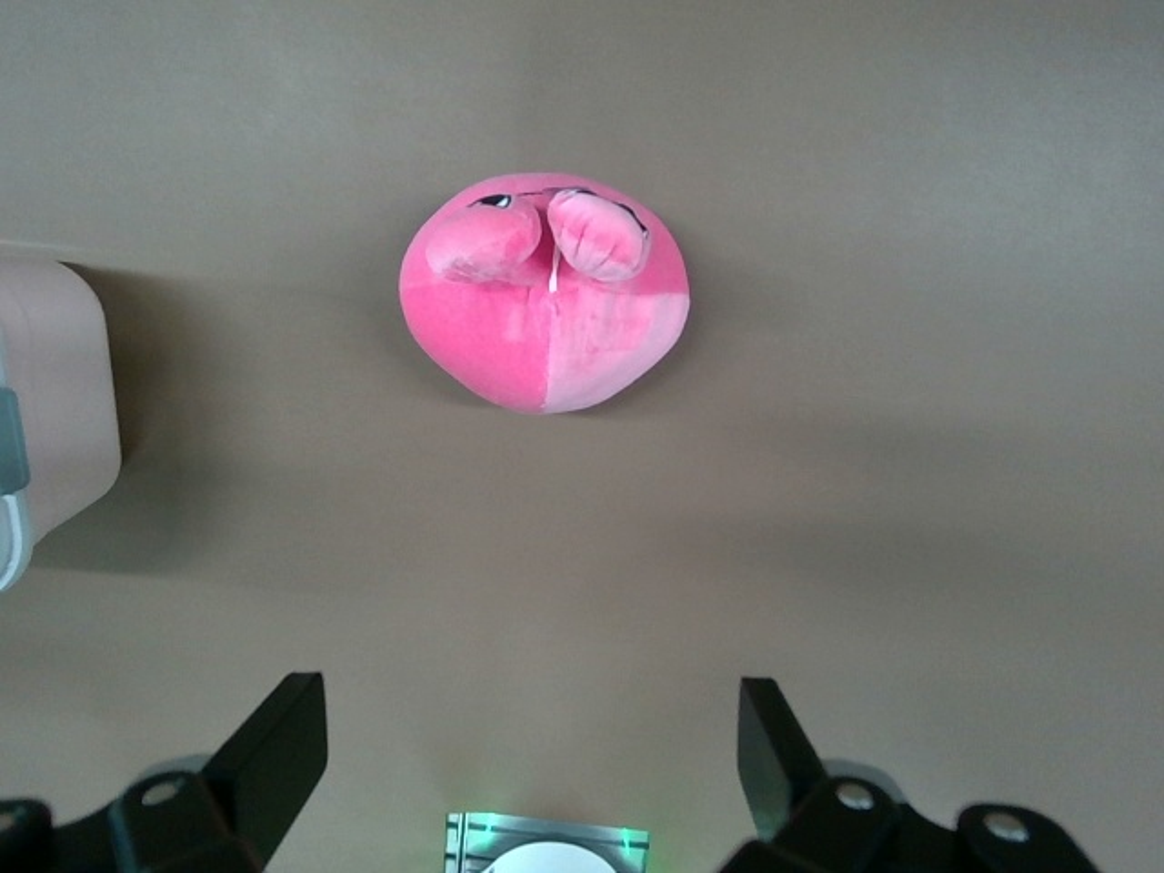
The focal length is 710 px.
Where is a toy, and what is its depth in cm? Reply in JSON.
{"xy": [542, 282], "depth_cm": 38.2}
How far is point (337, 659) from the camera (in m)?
0.626
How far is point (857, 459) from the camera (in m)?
0.561
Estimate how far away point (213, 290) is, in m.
0.536
